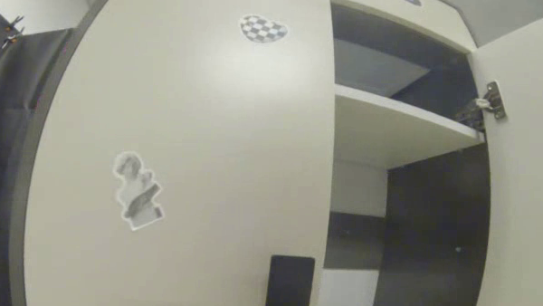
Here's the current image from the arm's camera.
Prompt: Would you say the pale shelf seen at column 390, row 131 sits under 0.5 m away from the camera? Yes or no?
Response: yes

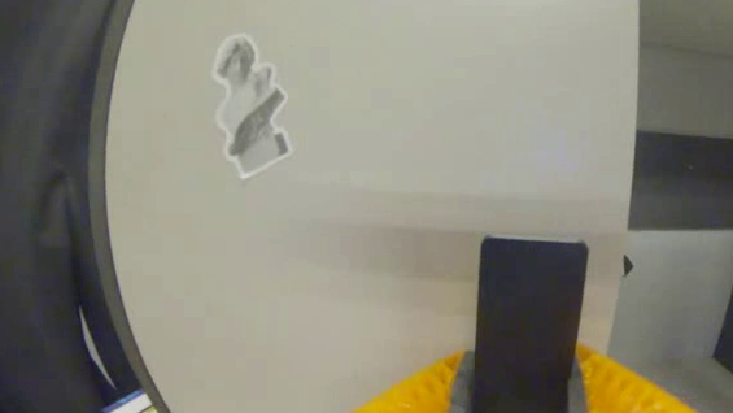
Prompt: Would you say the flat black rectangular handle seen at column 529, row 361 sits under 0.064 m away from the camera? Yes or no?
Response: no

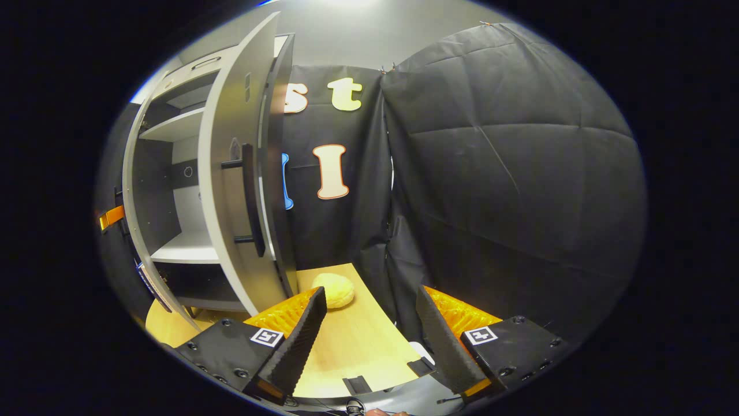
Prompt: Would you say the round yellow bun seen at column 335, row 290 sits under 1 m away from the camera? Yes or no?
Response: yes

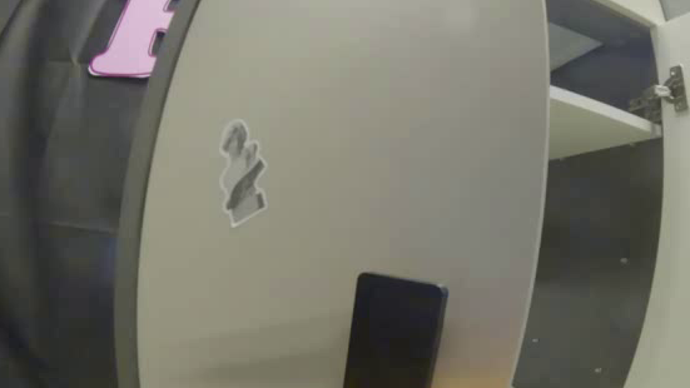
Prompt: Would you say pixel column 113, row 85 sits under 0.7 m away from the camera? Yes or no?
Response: yes

